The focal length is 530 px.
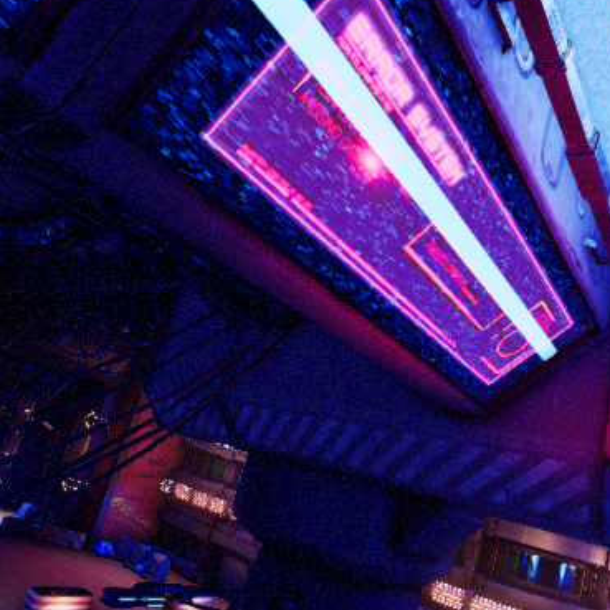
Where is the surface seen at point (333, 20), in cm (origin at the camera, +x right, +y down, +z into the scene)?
(13, -124, 253)

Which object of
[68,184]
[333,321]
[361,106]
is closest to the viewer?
[361,106]

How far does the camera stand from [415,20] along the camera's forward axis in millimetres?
2656

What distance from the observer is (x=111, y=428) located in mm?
31622

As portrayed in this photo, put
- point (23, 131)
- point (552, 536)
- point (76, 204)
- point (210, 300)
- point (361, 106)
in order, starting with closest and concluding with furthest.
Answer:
point (23, 131)
point (361, 106)
point (210, 300)
point (76, 204)
point (552, 536)

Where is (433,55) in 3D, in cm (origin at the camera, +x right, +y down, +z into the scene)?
(64, -122, 280)

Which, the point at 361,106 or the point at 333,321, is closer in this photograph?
the point at 361,106

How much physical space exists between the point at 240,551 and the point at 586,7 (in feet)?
92.2

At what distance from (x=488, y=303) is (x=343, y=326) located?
4.20 feet

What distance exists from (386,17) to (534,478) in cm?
469

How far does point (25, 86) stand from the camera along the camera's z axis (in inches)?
87.2

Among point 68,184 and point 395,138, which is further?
point 68,184

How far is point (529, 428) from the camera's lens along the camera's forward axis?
5334mm

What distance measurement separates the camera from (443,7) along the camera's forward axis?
255cm

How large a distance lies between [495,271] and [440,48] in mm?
1847

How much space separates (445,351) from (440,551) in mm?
5072

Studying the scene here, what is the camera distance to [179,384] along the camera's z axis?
461 inches

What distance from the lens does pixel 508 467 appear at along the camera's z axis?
218 inches

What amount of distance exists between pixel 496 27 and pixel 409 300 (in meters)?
1.76

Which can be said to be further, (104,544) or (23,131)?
(104,544)

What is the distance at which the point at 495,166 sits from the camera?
341 centimetres

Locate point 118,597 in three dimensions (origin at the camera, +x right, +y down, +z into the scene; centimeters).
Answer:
(-198, 312, 531)

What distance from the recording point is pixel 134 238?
7.32m
